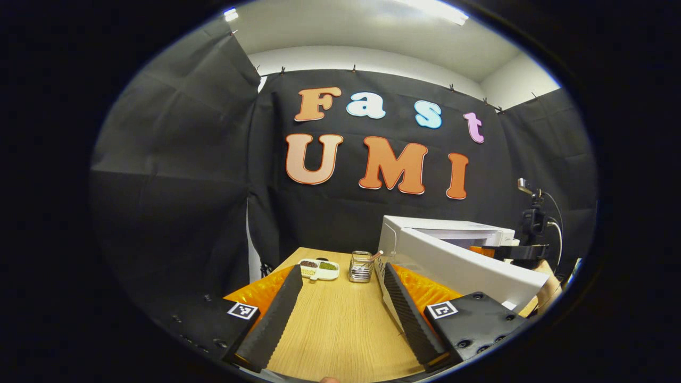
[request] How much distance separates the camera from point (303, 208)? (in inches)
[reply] Approx. 35.9in.
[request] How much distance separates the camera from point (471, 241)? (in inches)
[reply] Approx. 15.5in.
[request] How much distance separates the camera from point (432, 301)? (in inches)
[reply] Approx. 3.1in.
